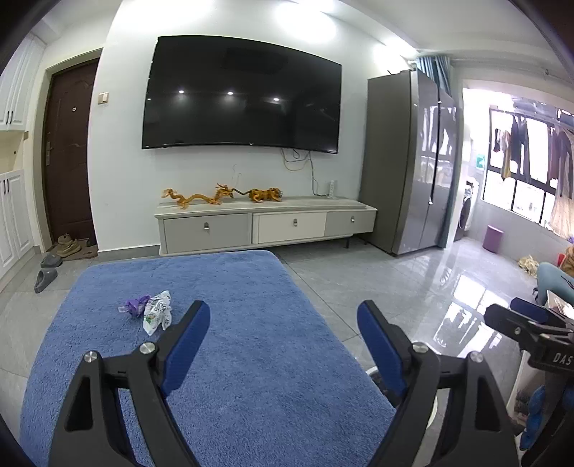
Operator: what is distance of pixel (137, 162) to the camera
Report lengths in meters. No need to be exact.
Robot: About 1.22 meters
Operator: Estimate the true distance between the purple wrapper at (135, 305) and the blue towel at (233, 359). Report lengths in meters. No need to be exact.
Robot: About 0.21 meters
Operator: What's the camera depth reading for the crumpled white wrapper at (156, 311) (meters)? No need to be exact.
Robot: About 0.31 meters
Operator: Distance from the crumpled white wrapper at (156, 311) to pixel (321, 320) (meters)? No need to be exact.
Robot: About 0.29 meters
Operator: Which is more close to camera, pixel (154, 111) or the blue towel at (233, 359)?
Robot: The blue towel at (233, 359)
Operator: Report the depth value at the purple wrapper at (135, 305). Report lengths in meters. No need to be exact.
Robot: About 0.33 meters
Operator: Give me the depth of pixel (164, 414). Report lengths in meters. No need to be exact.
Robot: About 0.04 meters
